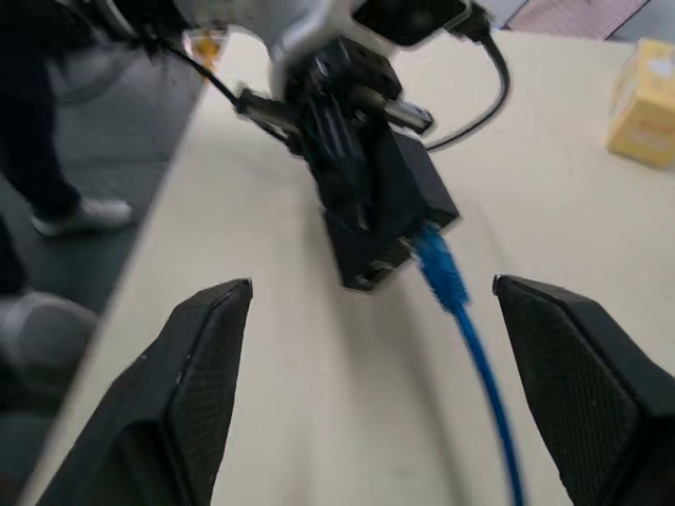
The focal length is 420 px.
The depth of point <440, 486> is 0.19 m.
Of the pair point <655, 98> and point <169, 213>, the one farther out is point <655, 98>.
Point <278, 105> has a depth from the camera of 0.20 m.
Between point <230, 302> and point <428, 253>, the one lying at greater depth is point <428, 253>.
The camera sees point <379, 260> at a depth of 0.16 m.
